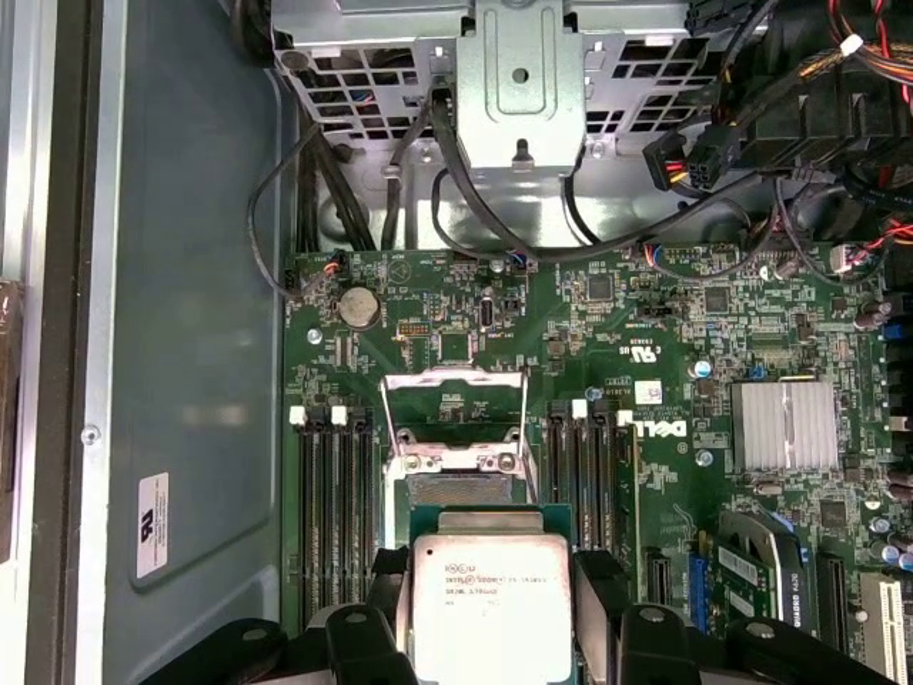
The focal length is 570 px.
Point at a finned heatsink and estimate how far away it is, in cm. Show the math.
Pixel: (785, 425)
Edges: (733, 428), (835, 424)
Apparent span = sqrt((835 - 733)^2 + (428 - 424)^2) = 102 px
Actual span: about 4.6 cm
Depth = focal length * actual span / apparent span = 570 * 4.6 / 102 = 25.7 cm
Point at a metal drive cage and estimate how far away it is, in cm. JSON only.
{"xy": [517, 73], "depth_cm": 21.4}
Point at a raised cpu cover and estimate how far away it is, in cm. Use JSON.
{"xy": [457, 417], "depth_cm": 28.5}
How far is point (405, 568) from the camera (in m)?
0.14
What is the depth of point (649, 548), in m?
0.28
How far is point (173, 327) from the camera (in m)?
0.19
